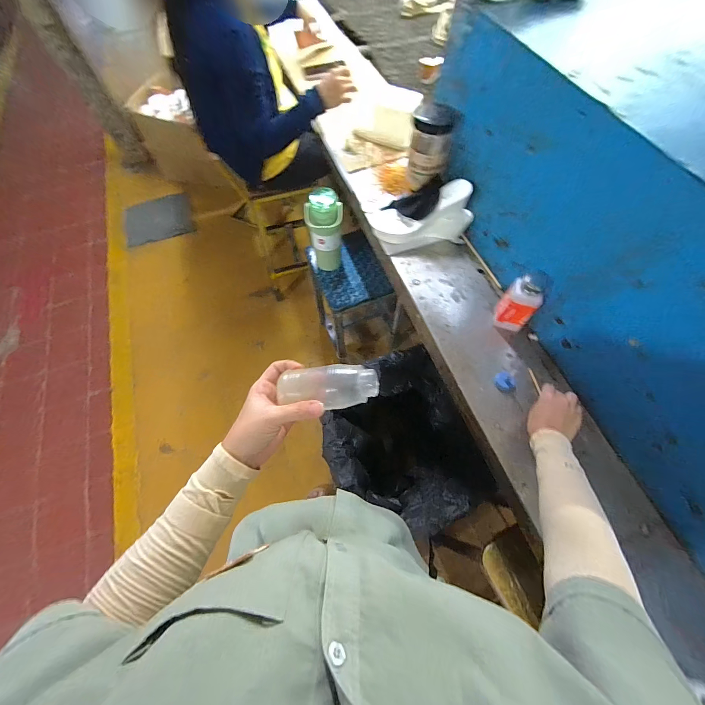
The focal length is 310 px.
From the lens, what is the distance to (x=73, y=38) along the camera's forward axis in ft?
4.944

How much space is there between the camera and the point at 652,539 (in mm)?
498

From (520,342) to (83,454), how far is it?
175.4 cm

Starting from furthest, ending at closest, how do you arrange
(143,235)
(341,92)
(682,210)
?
1. (143,235)
2. (341,92)
3. (682,210)

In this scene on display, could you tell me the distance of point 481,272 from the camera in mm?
744

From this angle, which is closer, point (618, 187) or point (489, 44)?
point (618, 187)

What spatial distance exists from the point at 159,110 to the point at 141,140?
0.215m

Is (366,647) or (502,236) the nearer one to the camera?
(366,647)

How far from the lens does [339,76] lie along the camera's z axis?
78.2 cm

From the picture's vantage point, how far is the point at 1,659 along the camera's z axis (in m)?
0.216

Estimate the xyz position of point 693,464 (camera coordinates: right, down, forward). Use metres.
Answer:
(0.506, 0.166, 0.456)

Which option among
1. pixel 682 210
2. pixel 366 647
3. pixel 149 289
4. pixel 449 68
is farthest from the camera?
pixel 149 289

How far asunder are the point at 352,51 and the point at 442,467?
153.1 centimetres

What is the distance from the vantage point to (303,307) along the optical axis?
162.5cm

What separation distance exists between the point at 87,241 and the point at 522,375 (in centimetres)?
230.8

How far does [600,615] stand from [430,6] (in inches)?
80.31

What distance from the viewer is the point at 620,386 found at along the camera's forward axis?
51.1 centimetres

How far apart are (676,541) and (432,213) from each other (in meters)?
0.730

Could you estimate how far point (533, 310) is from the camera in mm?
595

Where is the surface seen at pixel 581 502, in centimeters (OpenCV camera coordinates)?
(29.0, 19.0, 38.9)

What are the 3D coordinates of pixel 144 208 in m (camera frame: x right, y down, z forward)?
(-1.243, -0.861, 1.842)

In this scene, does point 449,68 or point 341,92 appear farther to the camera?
point 341,92

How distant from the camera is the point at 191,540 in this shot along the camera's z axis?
0.987ft
